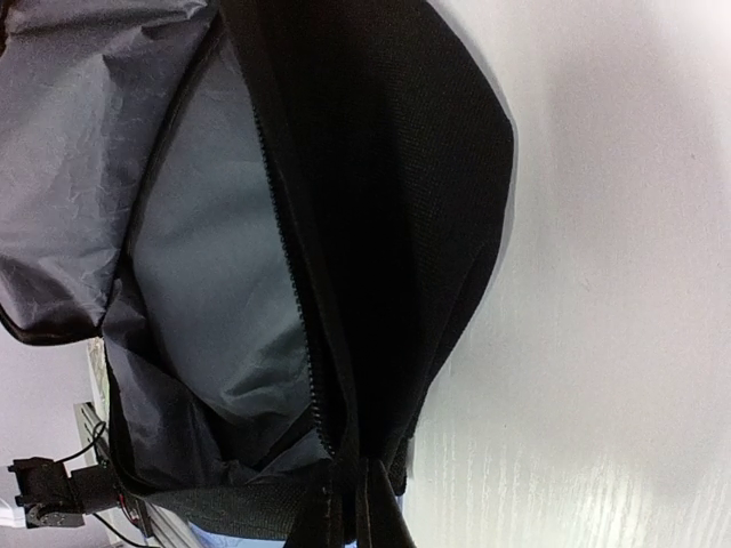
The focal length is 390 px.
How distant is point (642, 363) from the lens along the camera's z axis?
0.289ft

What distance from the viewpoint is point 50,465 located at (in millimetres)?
350

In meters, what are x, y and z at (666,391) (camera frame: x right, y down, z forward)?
(0.086, 0.032, 0.083)

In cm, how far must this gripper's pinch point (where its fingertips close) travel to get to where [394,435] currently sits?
1.2

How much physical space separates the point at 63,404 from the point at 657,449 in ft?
2.42

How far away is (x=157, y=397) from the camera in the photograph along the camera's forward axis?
199mm

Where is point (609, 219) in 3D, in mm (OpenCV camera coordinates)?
(70, -15, 94)

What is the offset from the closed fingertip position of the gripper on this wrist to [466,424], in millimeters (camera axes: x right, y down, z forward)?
(35, 0, 31)

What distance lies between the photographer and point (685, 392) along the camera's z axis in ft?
0.26

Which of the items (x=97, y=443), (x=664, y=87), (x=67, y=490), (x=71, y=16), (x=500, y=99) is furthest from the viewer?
(x=97, y=443)

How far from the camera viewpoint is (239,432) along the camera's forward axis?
18.1cm

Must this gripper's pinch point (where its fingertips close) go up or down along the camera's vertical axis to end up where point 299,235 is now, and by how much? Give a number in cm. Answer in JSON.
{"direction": "up", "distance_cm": 6.0}

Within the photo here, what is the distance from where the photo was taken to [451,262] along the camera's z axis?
100 mm

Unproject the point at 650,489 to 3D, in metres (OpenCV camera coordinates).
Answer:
(0.088, 0.064, 0.083)

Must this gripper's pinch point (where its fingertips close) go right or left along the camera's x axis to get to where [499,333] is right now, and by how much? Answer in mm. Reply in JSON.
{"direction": "right", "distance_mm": 43}

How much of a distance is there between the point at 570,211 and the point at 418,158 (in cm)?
4.7

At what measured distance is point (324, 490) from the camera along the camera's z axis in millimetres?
75

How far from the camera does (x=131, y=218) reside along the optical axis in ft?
0.75

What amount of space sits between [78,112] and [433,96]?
0.19 metres

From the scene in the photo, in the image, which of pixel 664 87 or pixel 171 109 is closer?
pixel 664 87

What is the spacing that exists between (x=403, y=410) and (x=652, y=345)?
72mm

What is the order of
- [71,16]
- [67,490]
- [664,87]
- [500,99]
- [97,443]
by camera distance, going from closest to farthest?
[664,87], [500,99], [71,16], [67,490], [97,443]

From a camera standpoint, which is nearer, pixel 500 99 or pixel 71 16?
pixel 500 99

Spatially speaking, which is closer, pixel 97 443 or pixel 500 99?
pixel 500 99

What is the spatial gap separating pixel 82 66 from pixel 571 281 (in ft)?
0.78

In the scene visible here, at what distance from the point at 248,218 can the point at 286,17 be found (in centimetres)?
8.6

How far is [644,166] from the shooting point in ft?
0.28
